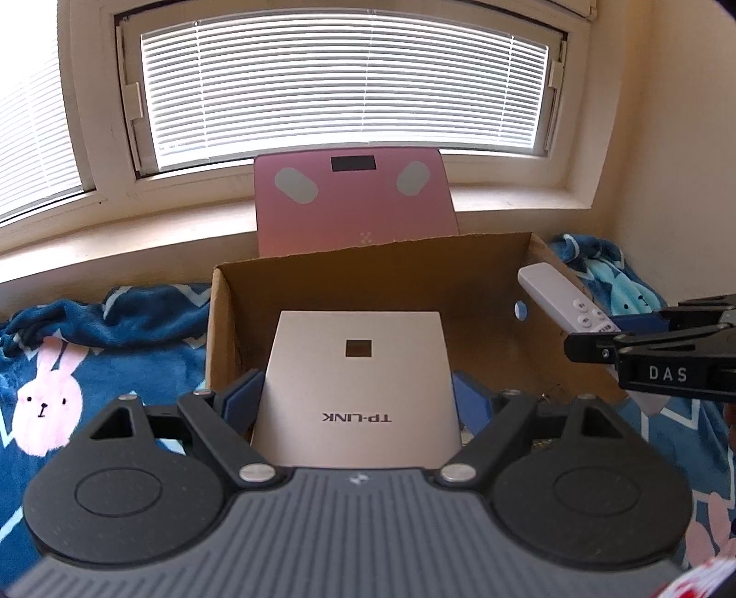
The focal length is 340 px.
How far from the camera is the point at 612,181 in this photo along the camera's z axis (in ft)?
1.635

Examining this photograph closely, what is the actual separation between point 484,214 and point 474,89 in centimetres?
21.2

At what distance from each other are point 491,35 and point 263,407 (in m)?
0.585

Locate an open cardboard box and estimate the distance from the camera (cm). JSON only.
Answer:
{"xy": [368, 261], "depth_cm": 32.0}

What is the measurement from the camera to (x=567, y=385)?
315mm

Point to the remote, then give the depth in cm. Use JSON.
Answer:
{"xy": [566, 298], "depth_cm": 21.0}

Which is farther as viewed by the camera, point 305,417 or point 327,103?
point 327,103

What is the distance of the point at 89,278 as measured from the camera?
377 millimetres

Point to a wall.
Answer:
(666,161)

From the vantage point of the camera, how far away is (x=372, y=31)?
0.379m

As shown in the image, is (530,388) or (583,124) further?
(583,124)

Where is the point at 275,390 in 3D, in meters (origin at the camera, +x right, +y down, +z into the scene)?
(-0.036, 0.043, 0.142)

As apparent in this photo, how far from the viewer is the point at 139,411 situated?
0.254 ft

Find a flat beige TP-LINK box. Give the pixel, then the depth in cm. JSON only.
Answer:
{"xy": [356, 368], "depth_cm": 15.0}

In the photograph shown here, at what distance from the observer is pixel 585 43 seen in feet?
1.300

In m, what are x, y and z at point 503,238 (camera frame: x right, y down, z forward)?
(0.156, -0.057, 0.343)

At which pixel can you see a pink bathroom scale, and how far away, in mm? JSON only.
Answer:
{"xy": [354, 202], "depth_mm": 425}

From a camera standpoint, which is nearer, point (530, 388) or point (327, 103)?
point (530, 388)

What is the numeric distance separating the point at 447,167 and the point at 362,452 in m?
0.498

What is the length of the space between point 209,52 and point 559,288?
0.487 m

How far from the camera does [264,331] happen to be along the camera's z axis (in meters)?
0.347

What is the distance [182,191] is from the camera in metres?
0.440
